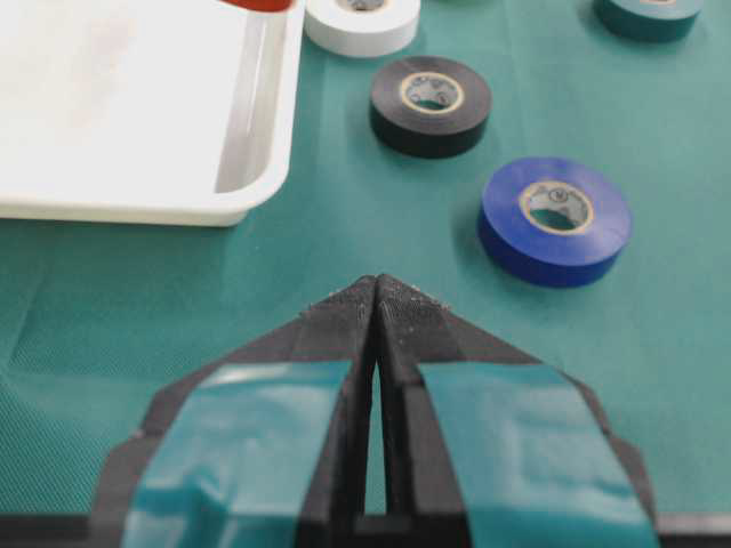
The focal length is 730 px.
- Does the spot at (70, 337) fall at a range of less than 60 cm from the camera?
[a] No
[b] Yes
- [b]
- How far is the spot at (306, 490) away from the spot at (524, 266)?
[a] 13 cm
[b] 26 cm
- [b]
- What distance is there between the spot at (609, 175) and the spot at (519, 193)?
[a] 6 cm
[b] 1 cm
[c] 4 cm
[d] 2 cm
- [a]
- please estimate depth for the spot at (655, 192)
[a] 53 cm
[b] 25 cm
[c] 77 cm
[d] 36 cm
- [d]
- How far away from the viewer does the spot at (609, 175) sit?
[a] 17 cm
[b] 37 cm
- [b]
- Less than 22 cm between the lens and the spot at (524, 266)?
[a] Yes
[b] No
- [b]
- Find the depth of the spot at (519, 193).
[a] 55 cm
[b] 33 cm
- [b]
